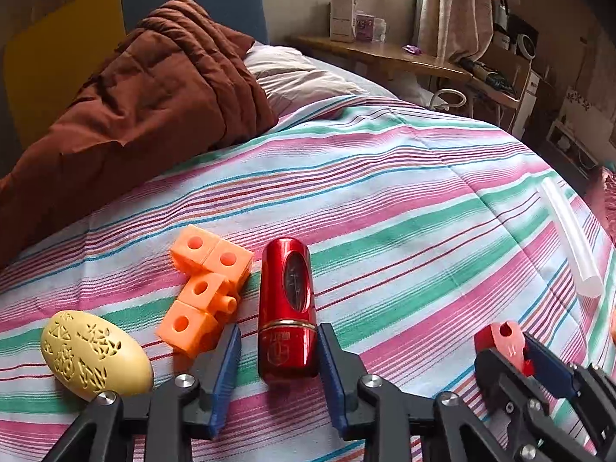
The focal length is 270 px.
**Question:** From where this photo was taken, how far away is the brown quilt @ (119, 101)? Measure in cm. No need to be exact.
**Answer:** 19cm, roughly.

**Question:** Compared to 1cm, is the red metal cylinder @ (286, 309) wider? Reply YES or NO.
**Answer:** YES

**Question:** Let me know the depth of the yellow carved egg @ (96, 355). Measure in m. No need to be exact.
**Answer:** 0.09m or so.

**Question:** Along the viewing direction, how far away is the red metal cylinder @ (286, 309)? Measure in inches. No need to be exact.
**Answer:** Looks like 4in.

